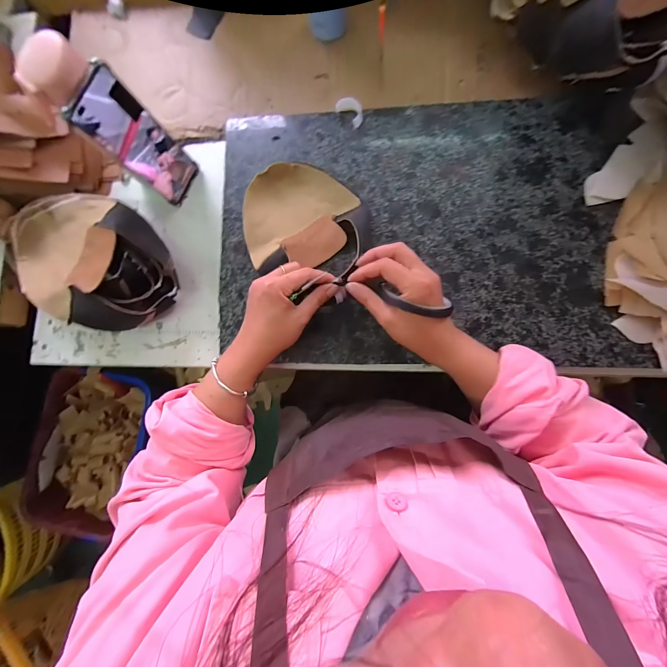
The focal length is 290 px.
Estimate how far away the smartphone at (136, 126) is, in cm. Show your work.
Edge pixels: (80, 87), (192, 181)
Actual span across the view ≈ 19.6 cm
Span in pixels = √((192 - 80)² + (181 - 87)²) = 146 px
Distance = focal length · actual span / span in pixels = 290 · 19.6 / 146 = 38.9 cm
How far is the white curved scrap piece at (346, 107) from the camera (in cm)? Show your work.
Edge pixels: (337, 100), (362, 122)
Actual span across the view ≈ 4.9 cm
Span in pixels = √((362 - 337)² + (122 - 100)²) = 33 px
Distance = focal length · actual span / span in pixels = 290 · 4.9 / 33 = 43.1 cm
